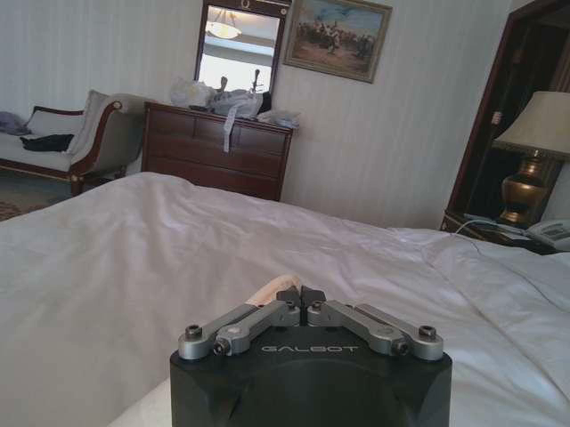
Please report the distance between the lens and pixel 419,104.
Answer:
3.11 m
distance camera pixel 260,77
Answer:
3.07 m
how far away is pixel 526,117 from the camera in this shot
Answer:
1.86 m
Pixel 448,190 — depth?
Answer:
3.29 m
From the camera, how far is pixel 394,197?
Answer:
3.34 m
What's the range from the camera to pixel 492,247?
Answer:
1.14 m
